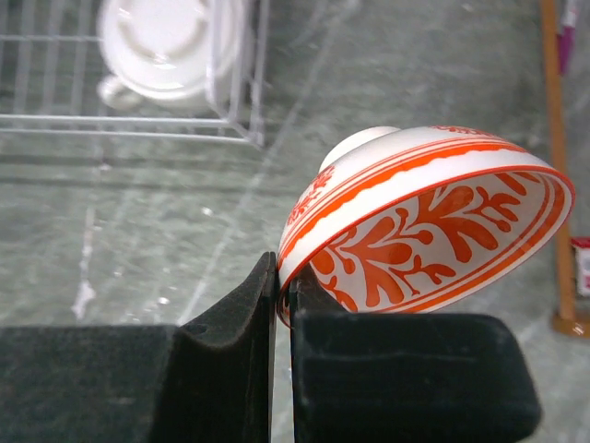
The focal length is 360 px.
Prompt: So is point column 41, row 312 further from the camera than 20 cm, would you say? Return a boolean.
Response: True

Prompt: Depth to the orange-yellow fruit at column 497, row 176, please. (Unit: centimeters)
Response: This photo doesn't show any orange-yellow fruit.

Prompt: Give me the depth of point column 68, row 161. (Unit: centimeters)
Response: Roughly 35.5 cm.

